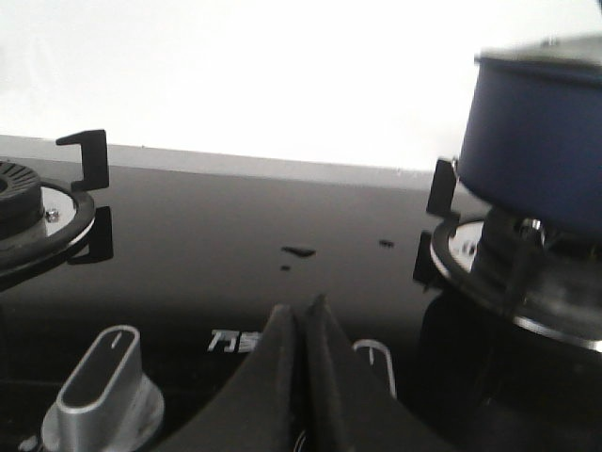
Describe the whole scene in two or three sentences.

A shiny black gas stove has a burner on the left and another on the right, with a blue pot sitting on the right one. A grey knob stands at the lower left, and a blurry dark shape, probably part of the gripper, covers the bottom middle. The background behind the stove is plain and white.

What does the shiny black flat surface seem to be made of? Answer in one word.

Glass

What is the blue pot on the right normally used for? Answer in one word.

Cooking

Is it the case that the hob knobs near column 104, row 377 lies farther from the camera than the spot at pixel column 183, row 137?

No.

